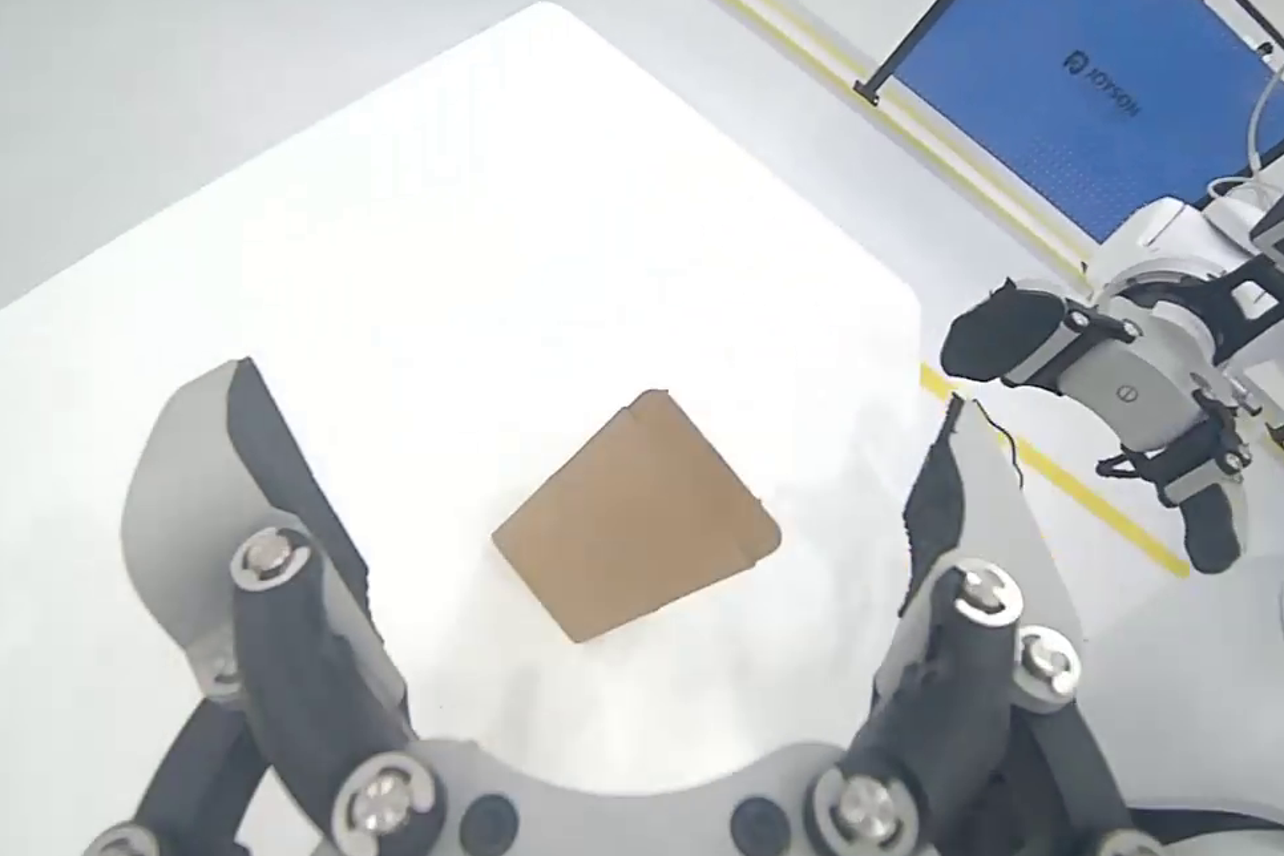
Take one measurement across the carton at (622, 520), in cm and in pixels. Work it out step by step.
Actual size ≈ 7.9 cm
Edges: (570, 458), (686, 595)
Apparent size = √((686 − 570)² + (595 − 458)²) = 180 px
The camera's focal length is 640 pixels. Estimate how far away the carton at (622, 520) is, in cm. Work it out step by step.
Depth = focal length × actual size / apparent size = 640 × 7.9 / 180 = 28.1 cm
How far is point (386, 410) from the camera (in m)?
0.38
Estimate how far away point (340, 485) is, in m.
0.34
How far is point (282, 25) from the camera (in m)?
1.39
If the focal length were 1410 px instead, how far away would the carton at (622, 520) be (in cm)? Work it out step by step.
Depth = focal length × actual size / apparent size = 1410 × 7.9 / 180 = 61.9 cm
